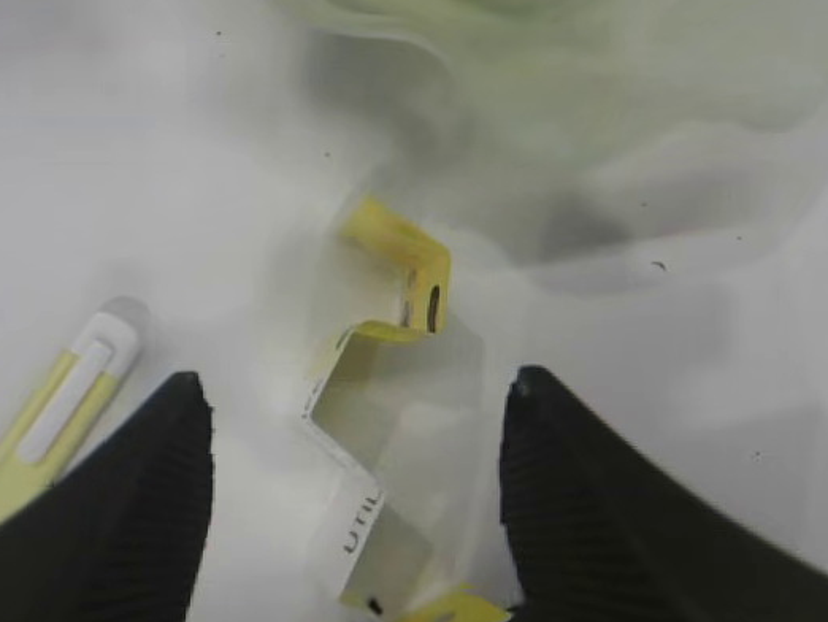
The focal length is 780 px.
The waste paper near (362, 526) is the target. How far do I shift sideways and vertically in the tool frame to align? 0.3 cm to the right, then 7.8 cm down
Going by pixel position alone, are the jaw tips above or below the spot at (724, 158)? below
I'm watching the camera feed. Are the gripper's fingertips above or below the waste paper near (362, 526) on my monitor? above
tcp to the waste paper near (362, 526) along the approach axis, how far 5.0 cm
